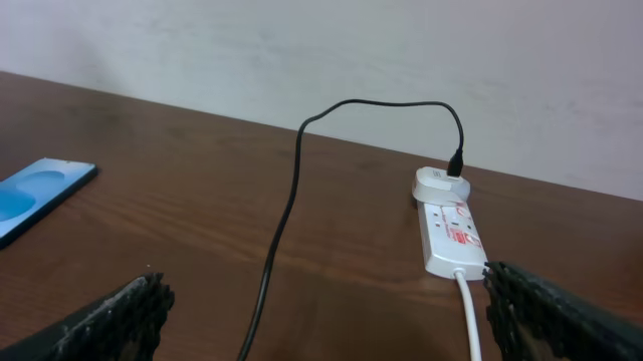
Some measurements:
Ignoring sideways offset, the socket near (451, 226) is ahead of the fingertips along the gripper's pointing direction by ten inches.
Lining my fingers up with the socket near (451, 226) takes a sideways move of six inches right.
